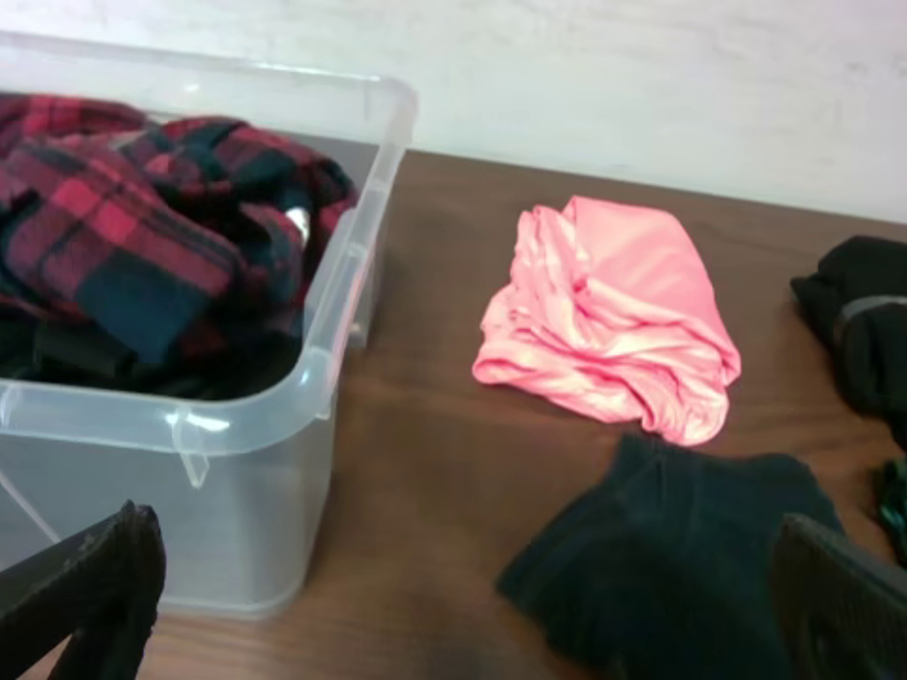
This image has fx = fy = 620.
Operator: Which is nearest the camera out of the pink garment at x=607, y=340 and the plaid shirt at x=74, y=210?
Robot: the plaid shirt
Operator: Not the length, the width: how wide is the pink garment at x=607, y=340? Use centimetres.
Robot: about 14.2 cm
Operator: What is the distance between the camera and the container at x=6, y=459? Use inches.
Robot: about 6.7 in
